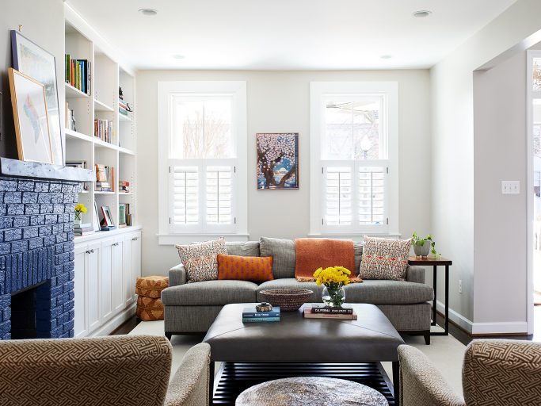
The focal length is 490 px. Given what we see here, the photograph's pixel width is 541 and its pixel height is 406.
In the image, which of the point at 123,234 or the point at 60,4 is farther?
the point at 123,234

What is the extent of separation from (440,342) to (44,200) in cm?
329

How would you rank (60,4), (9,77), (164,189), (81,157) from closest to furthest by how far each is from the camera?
(9,77) → (60,4) → (81,157) → (164,189)

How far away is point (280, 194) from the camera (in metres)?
5.62

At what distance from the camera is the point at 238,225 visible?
559cm

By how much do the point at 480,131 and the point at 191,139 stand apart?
3.06 metres

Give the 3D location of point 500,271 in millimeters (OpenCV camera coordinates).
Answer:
(2078, 618, 4421)

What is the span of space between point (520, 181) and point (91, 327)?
3945mm

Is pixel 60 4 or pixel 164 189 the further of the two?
pixel 164 189

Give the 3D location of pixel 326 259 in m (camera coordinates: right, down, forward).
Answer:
(0.55, 0.55, 4.82)

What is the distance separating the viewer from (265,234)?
18.4ft

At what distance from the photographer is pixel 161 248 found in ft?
18.4

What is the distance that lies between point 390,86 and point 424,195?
4.28ft

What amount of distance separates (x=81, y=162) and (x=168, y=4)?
4.99 feet

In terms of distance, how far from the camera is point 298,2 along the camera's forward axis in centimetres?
365

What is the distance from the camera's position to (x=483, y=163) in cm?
443

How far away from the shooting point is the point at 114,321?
4.67 metres

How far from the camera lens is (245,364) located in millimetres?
3034

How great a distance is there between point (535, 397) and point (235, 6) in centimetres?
333

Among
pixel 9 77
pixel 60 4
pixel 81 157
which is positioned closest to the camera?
pixel 9 77

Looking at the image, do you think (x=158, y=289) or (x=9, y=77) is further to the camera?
(x=158, y=289)

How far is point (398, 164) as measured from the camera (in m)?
5.62

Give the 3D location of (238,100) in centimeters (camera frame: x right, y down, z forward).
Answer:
(-37, -116, 560)
